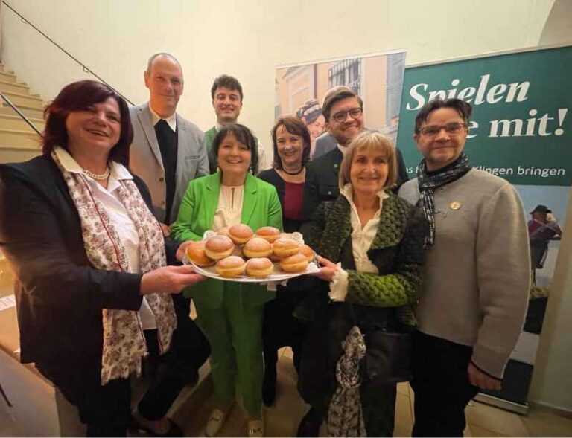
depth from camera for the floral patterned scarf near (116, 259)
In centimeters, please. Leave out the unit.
93.9

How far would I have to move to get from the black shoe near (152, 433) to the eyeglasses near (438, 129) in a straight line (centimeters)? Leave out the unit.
164.2

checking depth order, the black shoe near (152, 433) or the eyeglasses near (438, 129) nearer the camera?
eyeglasses

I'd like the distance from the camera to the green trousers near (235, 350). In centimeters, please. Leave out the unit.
132.4

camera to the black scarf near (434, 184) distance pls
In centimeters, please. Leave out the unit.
108.7

